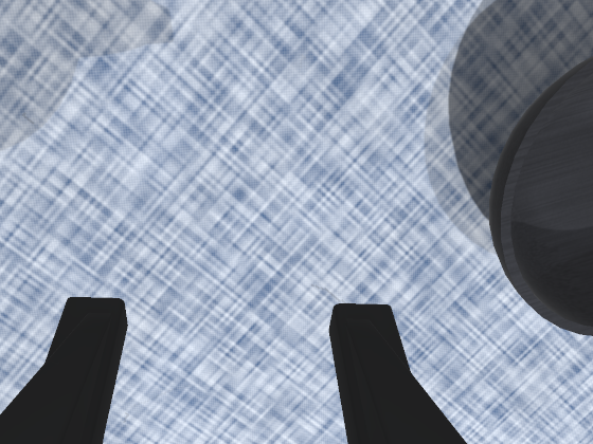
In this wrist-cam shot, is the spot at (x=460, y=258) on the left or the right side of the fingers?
right
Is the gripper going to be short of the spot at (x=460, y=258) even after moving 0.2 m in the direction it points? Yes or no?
no
